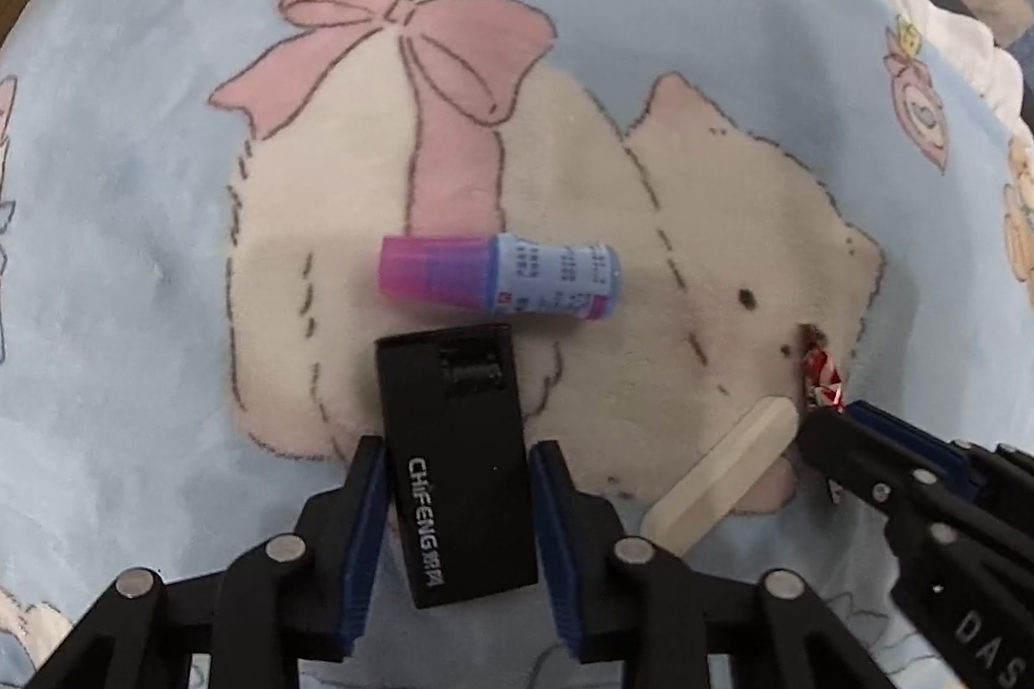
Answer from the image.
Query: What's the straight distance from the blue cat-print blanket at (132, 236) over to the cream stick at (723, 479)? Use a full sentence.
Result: The actual distance between the blue cat-print blanket at (132, 236) and the cream stick at (723, 479) is close to 0.174 meters.
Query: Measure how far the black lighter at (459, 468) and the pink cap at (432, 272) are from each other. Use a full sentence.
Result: The estimated distance from the pink cap at (432, 272) to the black lighter at (459, 468) is 0.045 meters.
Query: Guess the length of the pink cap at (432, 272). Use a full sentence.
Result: Physically, the pink cap at (432, 272) is about 0.025 meters in length.
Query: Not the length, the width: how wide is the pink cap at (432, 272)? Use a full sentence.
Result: The pink cap at (432, 272) measures 0.015 meters across.
